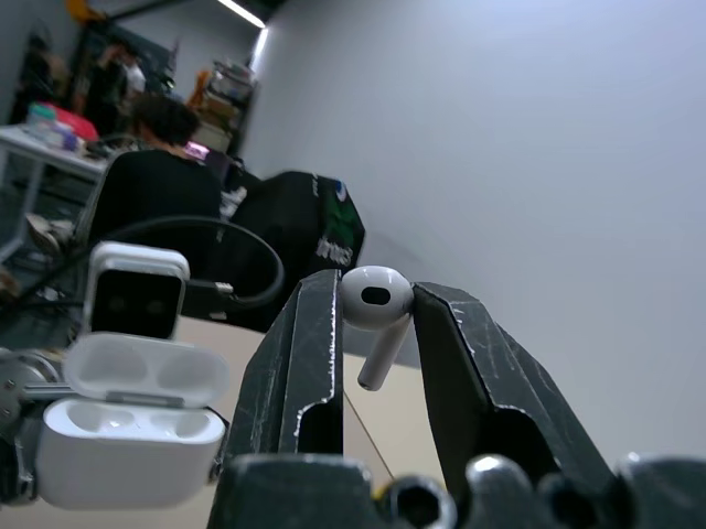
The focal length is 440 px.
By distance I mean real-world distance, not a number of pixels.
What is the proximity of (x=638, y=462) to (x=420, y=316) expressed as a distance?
50mm

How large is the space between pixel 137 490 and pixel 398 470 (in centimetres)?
45.3

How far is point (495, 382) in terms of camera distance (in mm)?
62

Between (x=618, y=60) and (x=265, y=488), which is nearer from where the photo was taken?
(x=265, y=488)

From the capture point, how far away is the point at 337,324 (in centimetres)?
7.1

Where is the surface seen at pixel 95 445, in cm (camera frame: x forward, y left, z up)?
(12.5, 7.4, -5.4)

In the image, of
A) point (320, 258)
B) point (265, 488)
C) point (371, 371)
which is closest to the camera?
point (265, 488)

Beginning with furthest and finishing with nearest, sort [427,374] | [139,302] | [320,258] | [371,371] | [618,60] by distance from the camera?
[320,258] → [618,60] → [139,302] → [371,371] → [427,374]

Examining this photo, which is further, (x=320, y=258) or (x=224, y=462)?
(x=320, y=258)

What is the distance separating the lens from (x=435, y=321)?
0.08 meters

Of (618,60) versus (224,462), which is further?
(618,60)

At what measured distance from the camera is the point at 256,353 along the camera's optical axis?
6.7cm

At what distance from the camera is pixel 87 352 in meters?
0.13

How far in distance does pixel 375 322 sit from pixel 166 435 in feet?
0.27

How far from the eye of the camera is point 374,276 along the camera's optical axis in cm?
10.0

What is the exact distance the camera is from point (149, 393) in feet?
0.45

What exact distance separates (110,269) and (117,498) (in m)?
0.11

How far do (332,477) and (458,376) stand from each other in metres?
0.03

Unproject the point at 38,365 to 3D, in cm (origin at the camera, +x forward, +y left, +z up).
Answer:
(23.2, 16.8, -5.6)

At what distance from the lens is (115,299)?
20.8 centimetres

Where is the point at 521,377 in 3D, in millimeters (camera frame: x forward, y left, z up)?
(63, -25, -17)

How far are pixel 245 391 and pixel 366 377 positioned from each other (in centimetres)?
6.5

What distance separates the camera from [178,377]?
0.14 m
